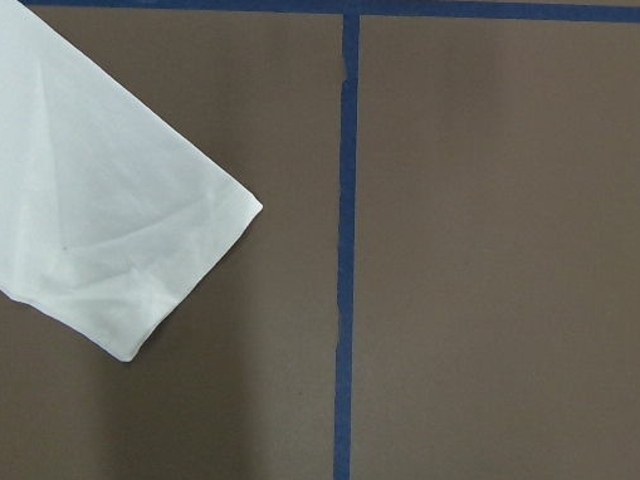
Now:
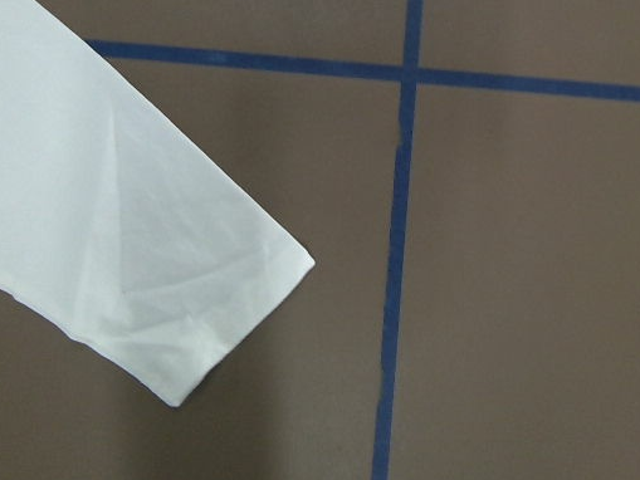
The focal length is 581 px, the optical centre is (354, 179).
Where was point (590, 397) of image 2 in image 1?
[552, 328]
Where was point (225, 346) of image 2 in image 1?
[174, 296]
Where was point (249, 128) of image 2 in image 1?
[185, 71]
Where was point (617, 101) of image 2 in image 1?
[568, 23]
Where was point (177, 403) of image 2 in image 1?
[129, 358]
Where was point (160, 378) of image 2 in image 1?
[108, 334]
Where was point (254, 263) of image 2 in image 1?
[199, 211]
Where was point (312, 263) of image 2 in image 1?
[259, 207]
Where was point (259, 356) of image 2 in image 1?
[211, 306]
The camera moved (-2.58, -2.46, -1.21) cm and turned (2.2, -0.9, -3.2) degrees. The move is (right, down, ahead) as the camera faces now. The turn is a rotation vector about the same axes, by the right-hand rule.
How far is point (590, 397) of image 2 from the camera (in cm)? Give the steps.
Same point in image 1: (552, 328)
Lens distortion: small
Without the rotation = (552, 328) rotated by (-2.2, 0.9, 3.2) degrees = (555, 364)
Parallax in x = 555 - 590 = -35 px
Pixels from centre = 555 - 354 = 201 px
Depth = (focal length · move right - pixels from centre · move ahead) / parallax = (581 · (-2.58) - 201 · (-1.21)) / (-35) = (-1498.98 - (-243.21)) / (-35) = -1255.77 / (-35) = 35.9 cm
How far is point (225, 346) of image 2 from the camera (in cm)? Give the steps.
Same point in image 1: (174, 296)
Lens distortion: small
Without the rotation = (174, 296) rotated by (-2.2, 0.9, 3.2) degrees = (176, 309)
Parallax in x = 176 - 225 = -49 px
Pixels from centre = 176 - 354 = -178 px
Depth = (focal length · move right - pixels from centre · move ahead) / parallax = (581 · (-2.58) - (-178) · (-1.21)) / (-49) = (-1498.98 - 215.38) / (-49) = -1714.36 / (-49) = 35.0 cm
